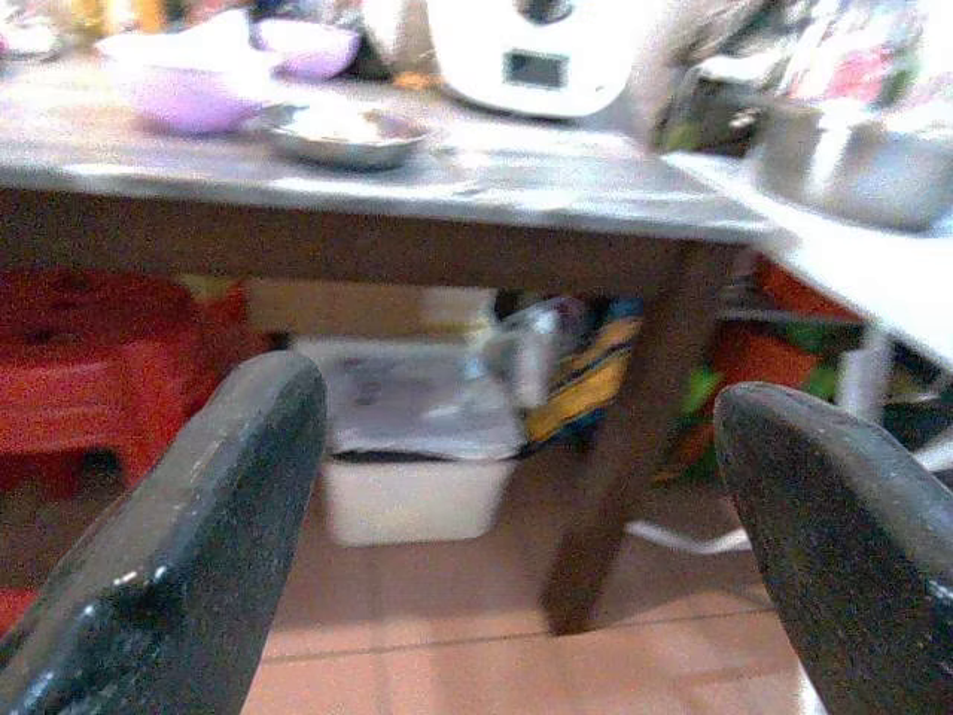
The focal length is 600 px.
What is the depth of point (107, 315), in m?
0.774
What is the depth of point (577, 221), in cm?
52.6
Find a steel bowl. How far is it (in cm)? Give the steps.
Location: (335, 148)
Endpoints: (270, 137), (423, 140)
Apparent size = sqrt((423 - 270)**2 + (140 - 137)**2) = 153 px
Physical size ~ 13.1 cm
Distance = focal length * physical size / apparent size = 600 * 13.1 / 153 = 51.4 cm
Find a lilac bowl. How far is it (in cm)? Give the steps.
Location: (316, 51)
Endpoints: (261, 42), (353, 58)
Apparent size = sqrt((353 - 261)**2 + (58 - 42)**2) = 93 px
Physical size ~ 13.3 cm
Distance = focal length * physical size / apparent size = 600 * 13.3 / 93 = 85.8 cm
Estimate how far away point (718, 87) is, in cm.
102.2
